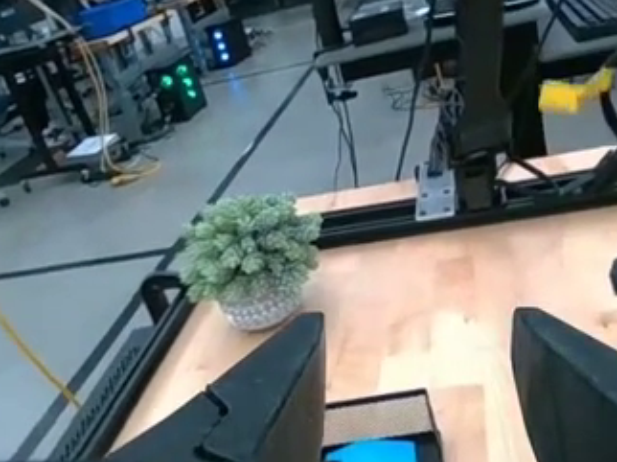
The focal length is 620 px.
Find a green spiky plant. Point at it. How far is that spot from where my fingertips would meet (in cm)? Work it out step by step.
Where the fingertips would meet: at (417, 329), depth ≈ 11.0 cm
Green spiky plant: at (250, 252), depth ≈ 63.3 cm
Ahead = object depth - fingertip depth = 63.3 - 11.0 = 52.3 cm
Right of the fingertips ≈ -12.2 cm
Down from the fingertips ≈ 1.2 cm
Total distance = √(ahead² + right² + down²) = √(52.3² + (-12.2)² + 1.2²) = 53.7 cm
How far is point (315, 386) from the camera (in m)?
0.089
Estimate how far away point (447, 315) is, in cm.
63.8
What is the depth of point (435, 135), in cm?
78.7
